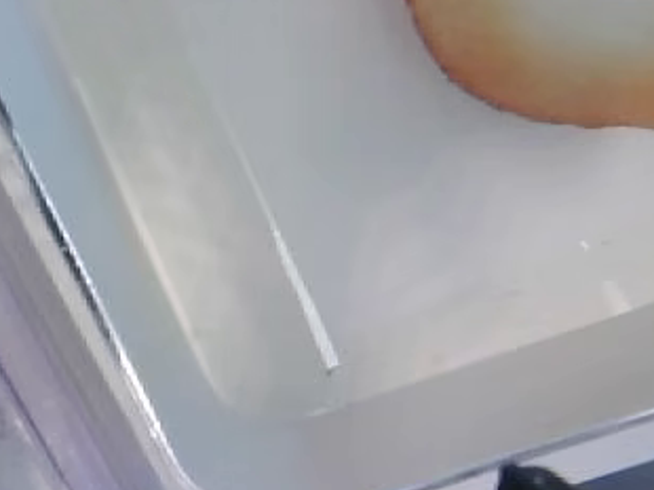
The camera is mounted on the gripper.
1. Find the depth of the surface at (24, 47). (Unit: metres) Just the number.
0.186
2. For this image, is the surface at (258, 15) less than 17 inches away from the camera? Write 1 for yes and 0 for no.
1
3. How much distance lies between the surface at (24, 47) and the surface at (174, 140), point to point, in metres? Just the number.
0.034
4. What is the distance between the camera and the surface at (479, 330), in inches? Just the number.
9.2
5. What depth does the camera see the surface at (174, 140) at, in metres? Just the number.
0.204
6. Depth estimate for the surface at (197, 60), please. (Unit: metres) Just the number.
0.197
